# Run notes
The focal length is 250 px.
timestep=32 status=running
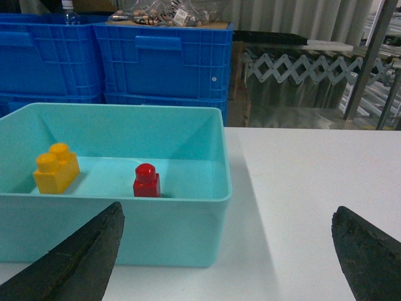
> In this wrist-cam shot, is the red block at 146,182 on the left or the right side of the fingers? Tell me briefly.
Pretty sure it's left.
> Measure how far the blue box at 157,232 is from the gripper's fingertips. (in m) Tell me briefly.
About 0.145 m.
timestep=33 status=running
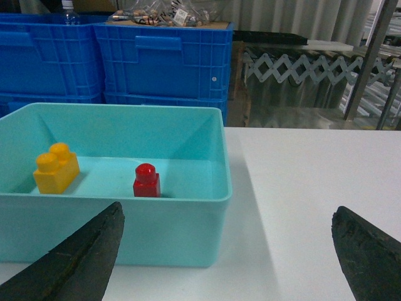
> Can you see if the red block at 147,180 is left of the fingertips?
yes
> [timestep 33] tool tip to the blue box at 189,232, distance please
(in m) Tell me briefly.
Close to 0.137 m.
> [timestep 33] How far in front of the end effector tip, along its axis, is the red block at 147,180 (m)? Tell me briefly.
About 0.183 m.
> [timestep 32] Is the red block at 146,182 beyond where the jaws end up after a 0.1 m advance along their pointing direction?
yes
